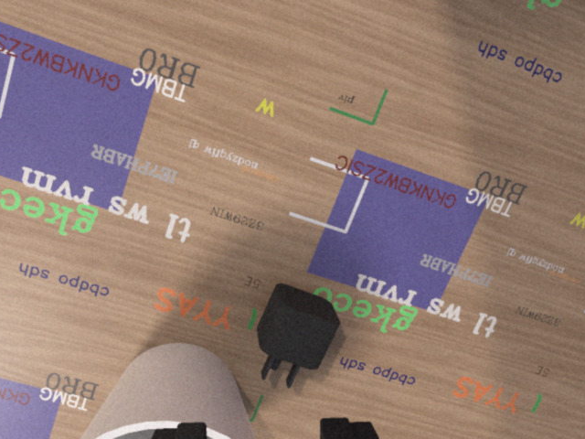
I want to know how far the charger at <295, 330> is from the camera. Answer in a sentence.
The charger at <295, 330> sits 242 millimeters from the camera.
what depth is the spot at pixel <221, 160> at
Answer in a sentence.
The camera sees the spot at pixel <221, 160> at a depth of 246 millimeters.
Could you tell me how far apart the charger at <295, 330> and the spot at pixel <81, 193> really are? Answer in a sentence.
Taking depth into account, the charger at <295, 330> and the spot at pixel <81, 193> are 112 millimeters apart.
